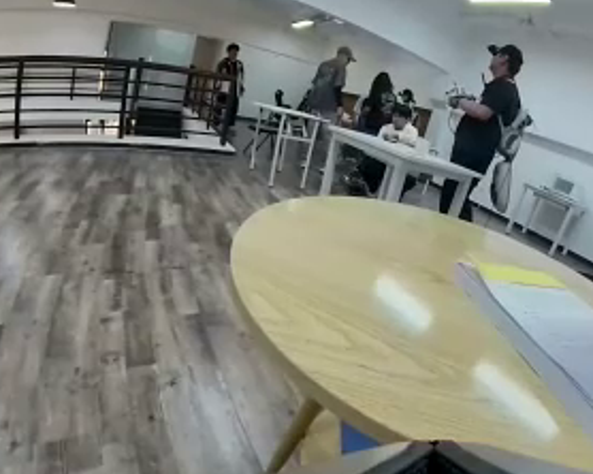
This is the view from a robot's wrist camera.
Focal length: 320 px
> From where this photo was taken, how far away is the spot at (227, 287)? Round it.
It's roughly 159cm from the lens.
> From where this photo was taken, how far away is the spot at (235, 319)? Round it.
It's roughly 137cm from the lens.
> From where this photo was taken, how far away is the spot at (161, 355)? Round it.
It's roughly 113cm from the lens.
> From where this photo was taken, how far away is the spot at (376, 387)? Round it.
It's roughly 17cm from the lens.
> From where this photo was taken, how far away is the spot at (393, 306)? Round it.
It's roughly 26cm from the lens.
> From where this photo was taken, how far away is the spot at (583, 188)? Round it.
It's roughly 312cm from the lens.
